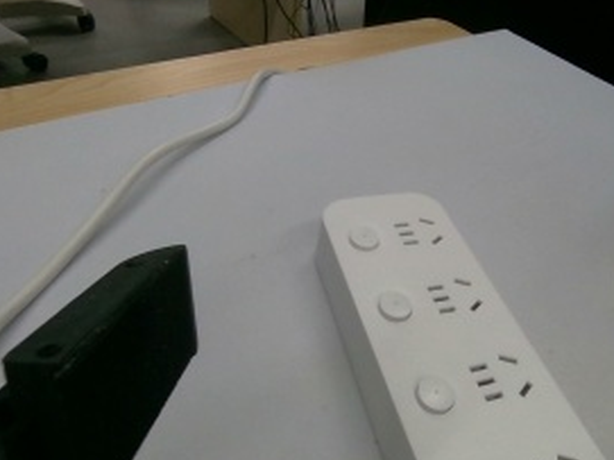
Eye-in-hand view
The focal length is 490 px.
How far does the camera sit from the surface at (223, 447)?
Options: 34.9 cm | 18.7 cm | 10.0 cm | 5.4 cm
18.7 cm
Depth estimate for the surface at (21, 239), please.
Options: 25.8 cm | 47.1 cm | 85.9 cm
25.8 cm
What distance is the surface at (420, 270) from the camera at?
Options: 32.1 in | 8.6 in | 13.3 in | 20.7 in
8.6 in
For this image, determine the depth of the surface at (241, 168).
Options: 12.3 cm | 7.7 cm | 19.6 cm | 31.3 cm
31.3 cm
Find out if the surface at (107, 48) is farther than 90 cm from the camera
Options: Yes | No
Yes
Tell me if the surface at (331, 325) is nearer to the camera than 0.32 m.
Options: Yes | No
Yes
